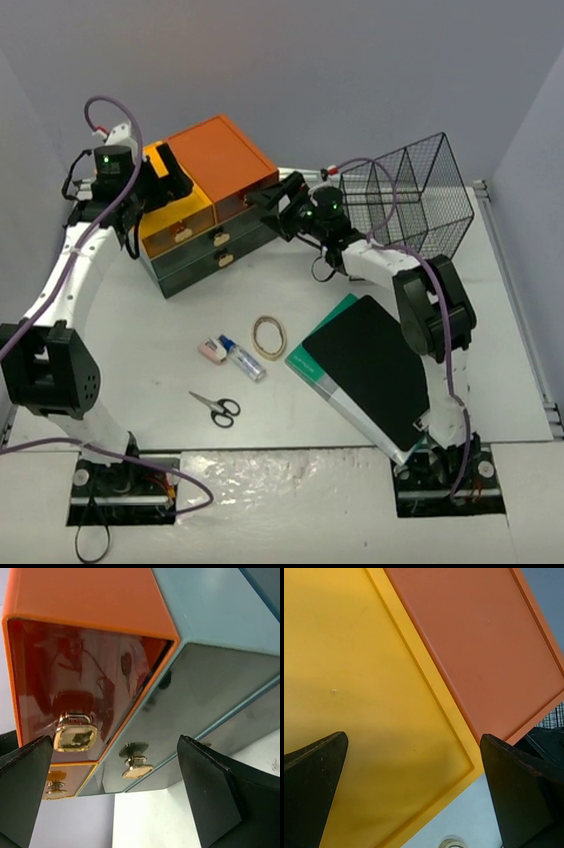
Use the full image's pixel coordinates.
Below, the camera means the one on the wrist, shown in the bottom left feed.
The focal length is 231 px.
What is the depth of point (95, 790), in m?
0.320
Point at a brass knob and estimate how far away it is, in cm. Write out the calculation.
Pixel: (75, 734)
Opposite edges: (55, 732), (97, 732)
Span in the image = 97 - 55 = 42 px
Actual span ≈ 2.6 cm
Depth = focal length * actual span / span in the image = 231 * 2.6 / 42 = 14.3 cm
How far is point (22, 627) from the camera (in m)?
0.088
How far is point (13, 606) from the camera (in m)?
0.084
